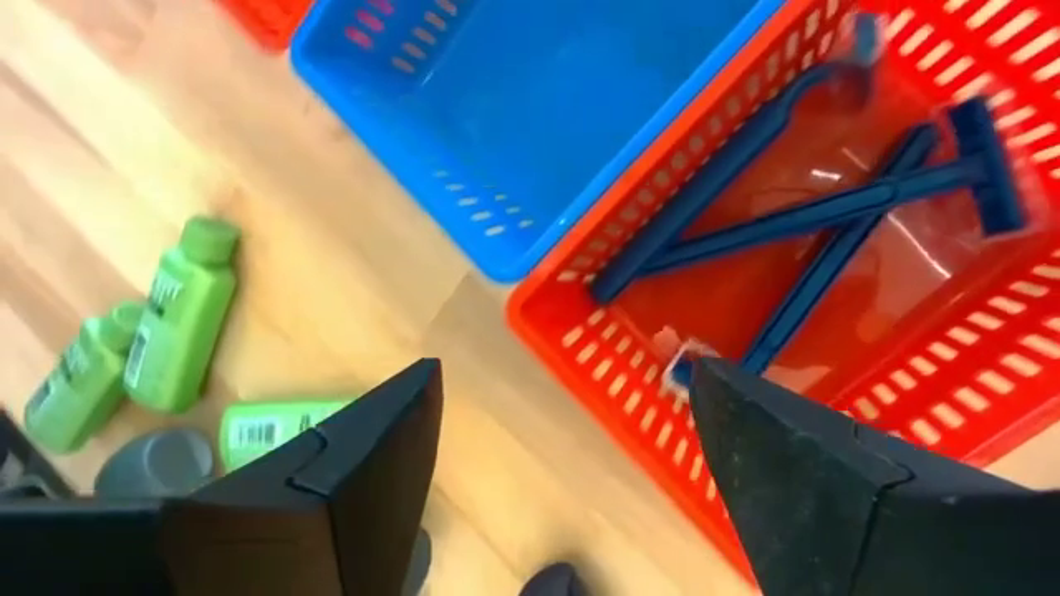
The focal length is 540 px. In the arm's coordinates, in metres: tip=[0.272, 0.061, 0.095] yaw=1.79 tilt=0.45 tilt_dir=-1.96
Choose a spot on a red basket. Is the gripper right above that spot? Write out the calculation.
Red basket: at (939, 371)
Going straight down, the gripper lands at: (653, 317)
Offset right in the image: about 0.088 m
Offset up in the image: about -0.010 m
Image right, in the arm's axes = (cos(yaw), sin(yaw)) = (cos(1.79), sin(1.79)) = (-0.217, 0.976)
Image up, in the arm's axes = (-sin(yaw), cos(yaw)) = (-0.976, -0.217)
Move = offset right * image right + offset up * image up = 0.088 * (-0.217, 0.976) + (-0.010) * (-0.976, -0.217) = (-0.009, 0.088) m
New position = tip + move = (0.272, 0.061) + (-0.009, 0.088) = (0.263, 0.149) m
Length of the move = sqrt((-0.009)^2 + 0.088^2) = 0.088 m
Lined up (within 0.02 m)? 0.088 >= 0.02, so no
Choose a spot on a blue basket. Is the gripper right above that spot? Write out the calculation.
Blue basket: at (505, 96)
Going straight down, the gripper lands at: (653, 317)
Offset right in the image: about -0.060 m
Offset up in the image: about 0.085 m
Image right, in the arm's axes = (cos(yaw), sin(yaw)) = (cos(1.79), sin(1.79)) = (-0.217, 0.976)
Image up, in the arm's axes = (-sin(yaw), cos(yaw)) = (-0.976, -0.217)
Move = offset right * image right + offset up * image up = -0.060 * (-0.217, 0.976) + 0.085 * (-0.976, -0.217) = (-0.070, -0.077) m
New position = tip + move = (0.272, 0.061) + (-0.070, -0.077) = (0.202, -0.016) m
Length of the move = sqrt((-0.070)^2 + (-0.077)^2) = 0.104 m
Lined up (within 0.02 m)? 0.104 >= 0.02, so no
